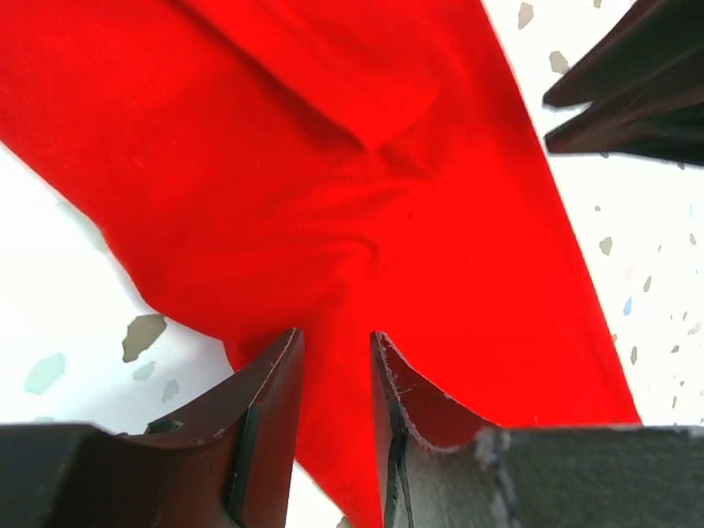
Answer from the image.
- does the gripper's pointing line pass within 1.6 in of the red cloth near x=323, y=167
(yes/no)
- Yes
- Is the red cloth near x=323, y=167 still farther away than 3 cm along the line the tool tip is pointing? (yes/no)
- Yes
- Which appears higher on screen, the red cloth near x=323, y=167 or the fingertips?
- The red cloth near x=323, y=167
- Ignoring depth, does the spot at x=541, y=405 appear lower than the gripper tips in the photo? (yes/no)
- Yes
